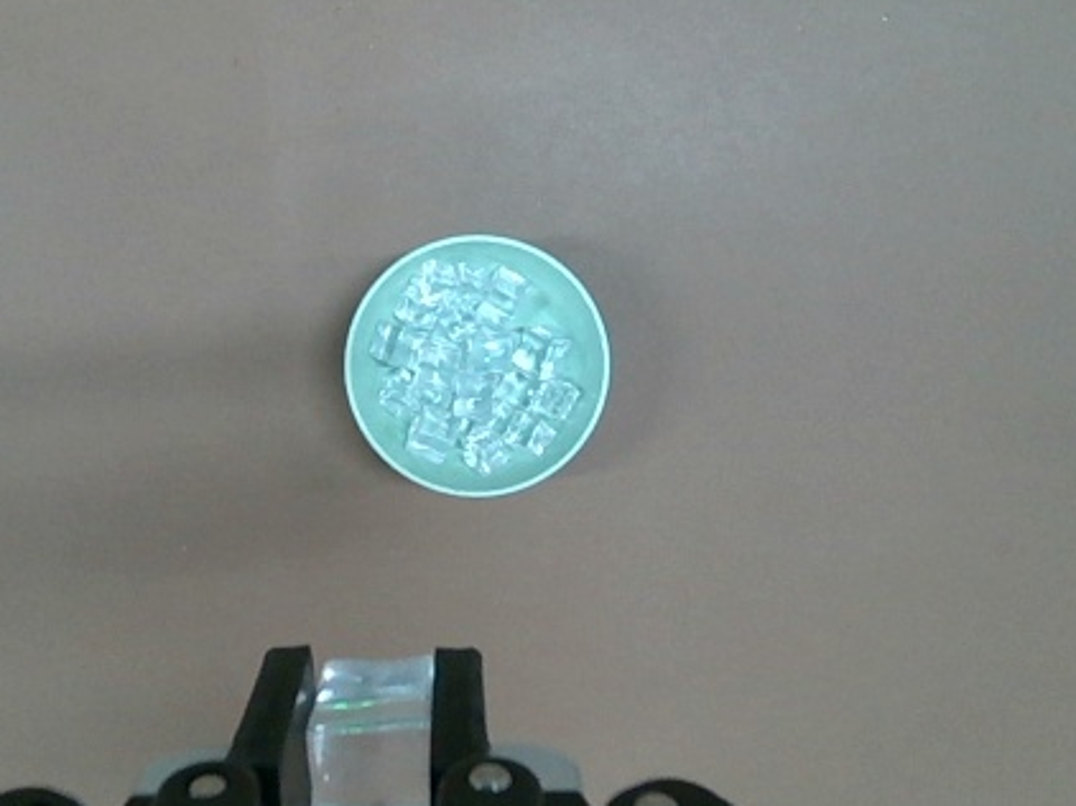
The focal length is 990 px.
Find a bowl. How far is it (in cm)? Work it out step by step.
Location: (559, 302)
Endpoints: (345, 366), (610, 366)
Size in pixels = 610 - 345 = 265 px
Real size ~ 13.7 cm
Distance from the camera = focal length * real size / size in pixels = 990 * 13.7 / 265 = 51.2 cm
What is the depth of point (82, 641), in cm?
58.0
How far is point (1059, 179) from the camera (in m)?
0.54
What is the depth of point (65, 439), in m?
0.56
